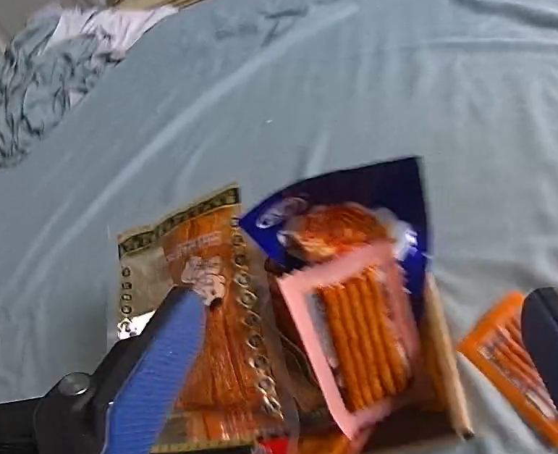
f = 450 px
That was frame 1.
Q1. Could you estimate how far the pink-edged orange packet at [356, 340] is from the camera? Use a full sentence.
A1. The pink-edged orange packet at [356, 340] sits 0.255 m from the camera.

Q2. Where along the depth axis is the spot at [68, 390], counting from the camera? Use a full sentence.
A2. In this image, the depth of the spot at [68, 390] is roughly 0.078 m.

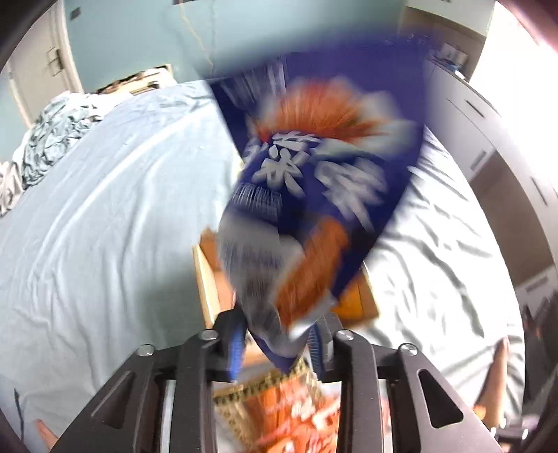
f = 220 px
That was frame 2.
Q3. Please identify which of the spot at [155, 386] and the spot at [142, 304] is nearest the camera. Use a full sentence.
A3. In the depth comparison of the spot at [155, 386] and the spot at [142, 304], the closer one is the spot at [155, 386].

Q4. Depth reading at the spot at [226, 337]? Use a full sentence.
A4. The depth at the spot at [226, 337] is 0.079 m.

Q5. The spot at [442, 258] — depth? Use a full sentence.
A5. In camera coordinates, the spot at [442, 258] has a depth of 0.315 m.

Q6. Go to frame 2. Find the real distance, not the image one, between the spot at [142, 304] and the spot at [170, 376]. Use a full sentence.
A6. Between the spot at [142, 304] and the spot at [170, 376], the distance is 0.240 m.

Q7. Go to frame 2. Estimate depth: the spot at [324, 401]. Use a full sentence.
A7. The picture puts the spot at [324, 401] at a depth of 0.206 m.

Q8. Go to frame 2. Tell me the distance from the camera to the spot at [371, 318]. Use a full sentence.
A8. The camera is separated from the spot at [371, 318] by 0.200 m.

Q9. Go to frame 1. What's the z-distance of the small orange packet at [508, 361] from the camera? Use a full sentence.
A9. The picture puts the small orange packet at [508, 361] at a depth of 0.288 m.

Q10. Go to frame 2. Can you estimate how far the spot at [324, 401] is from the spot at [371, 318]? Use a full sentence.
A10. The real-world distance between the spot at [371, 318] and the spot at [324, 401] is approximately 0.127 m.

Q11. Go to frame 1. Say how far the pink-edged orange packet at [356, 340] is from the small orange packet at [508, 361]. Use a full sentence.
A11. A string stretched from the pink-edged orange packet at [356, 340] to the small orange packet at [508, 361] would measure 0.125 m.

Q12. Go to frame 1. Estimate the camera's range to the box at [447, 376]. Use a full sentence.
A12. The camera sees the box at [447, 376] at a depth of 0.249 m.

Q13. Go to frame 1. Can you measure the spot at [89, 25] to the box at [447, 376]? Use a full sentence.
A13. A straight line from the spot at [89, 25] to the box at [447, 376] would be 0.978 m long.

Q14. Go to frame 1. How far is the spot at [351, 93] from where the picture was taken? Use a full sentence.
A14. Seen from the camera, the spot at [351, 93] lies at a depth of 0.518 m.

